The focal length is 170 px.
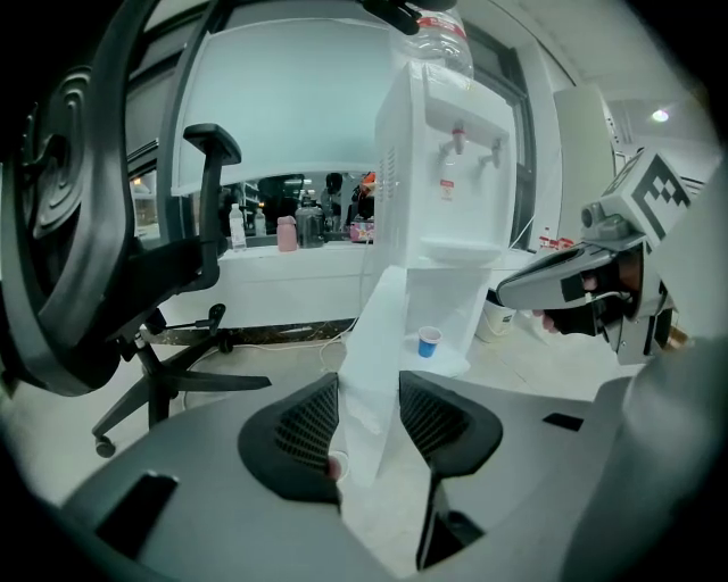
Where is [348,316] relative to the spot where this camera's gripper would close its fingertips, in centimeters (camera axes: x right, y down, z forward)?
(-7.5, 6.0, 59.3)

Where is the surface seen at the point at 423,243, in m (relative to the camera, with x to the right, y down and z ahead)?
(0.112, -0.087, 0.311)

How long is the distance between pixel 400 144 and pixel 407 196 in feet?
0.40

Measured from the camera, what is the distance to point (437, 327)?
0.57 meters

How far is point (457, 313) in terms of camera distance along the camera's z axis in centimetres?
51.4

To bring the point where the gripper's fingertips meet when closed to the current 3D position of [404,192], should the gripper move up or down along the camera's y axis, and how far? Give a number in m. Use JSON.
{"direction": "up", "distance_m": 0.237}

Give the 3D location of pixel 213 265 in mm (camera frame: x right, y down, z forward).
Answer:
(-313, -50, 285)

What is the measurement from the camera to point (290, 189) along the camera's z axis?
2.722 ft

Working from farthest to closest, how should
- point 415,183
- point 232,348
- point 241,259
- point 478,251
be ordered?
point 232,348 → point 241,259 → point 478,251 → point 415,183

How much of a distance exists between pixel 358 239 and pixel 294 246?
0.902 feet

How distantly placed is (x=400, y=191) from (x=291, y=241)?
19.22 inches

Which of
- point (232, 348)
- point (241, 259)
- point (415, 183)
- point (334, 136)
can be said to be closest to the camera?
point (415, 183)

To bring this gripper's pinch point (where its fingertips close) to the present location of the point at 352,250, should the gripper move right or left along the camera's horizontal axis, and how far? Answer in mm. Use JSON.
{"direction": "left", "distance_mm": 55}

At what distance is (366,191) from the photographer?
2.313ft

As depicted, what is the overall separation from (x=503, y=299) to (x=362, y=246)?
22.68 inches

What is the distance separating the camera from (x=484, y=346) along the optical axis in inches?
25.51

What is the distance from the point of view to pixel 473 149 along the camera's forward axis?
280mm

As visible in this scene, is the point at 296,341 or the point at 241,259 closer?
the point at 241,259

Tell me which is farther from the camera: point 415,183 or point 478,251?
point 478,251

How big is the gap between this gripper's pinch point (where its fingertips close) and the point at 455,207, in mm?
365

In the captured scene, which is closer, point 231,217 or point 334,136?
point 231,217

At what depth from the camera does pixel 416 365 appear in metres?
0.49

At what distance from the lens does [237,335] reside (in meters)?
0.62

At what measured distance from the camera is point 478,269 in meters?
0.42

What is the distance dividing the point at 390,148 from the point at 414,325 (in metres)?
0.52

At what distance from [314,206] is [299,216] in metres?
0.08

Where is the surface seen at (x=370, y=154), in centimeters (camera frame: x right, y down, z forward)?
(2.9, -73.7, 78.9)
